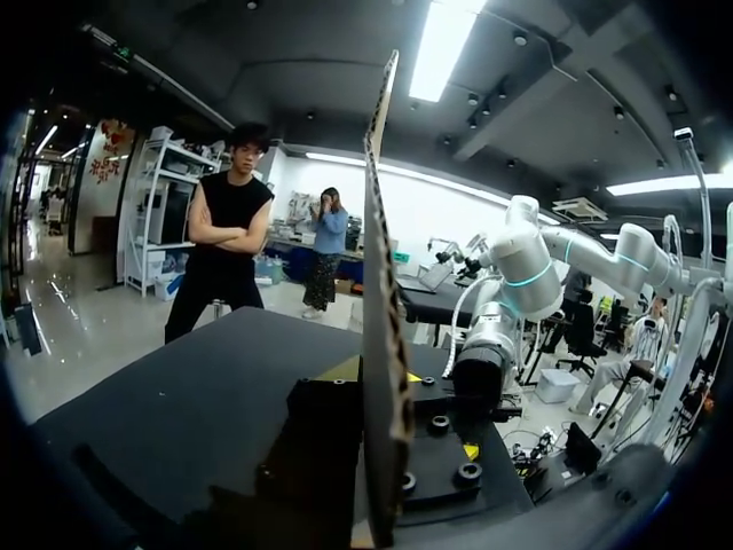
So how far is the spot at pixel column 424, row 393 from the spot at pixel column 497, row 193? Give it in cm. About 535.1 cm apart.
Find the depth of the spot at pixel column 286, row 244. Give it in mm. 4412 mm or so.
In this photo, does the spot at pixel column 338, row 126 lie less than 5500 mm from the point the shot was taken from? yes
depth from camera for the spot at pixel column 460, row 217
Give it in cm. Roughly 484.2 cm from the viewpoint.
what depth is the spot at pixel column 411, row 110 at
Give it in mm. Depth: 3307 mm.
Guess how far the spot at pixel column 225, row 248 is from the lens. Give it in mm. I'd estimate 1030 mm.
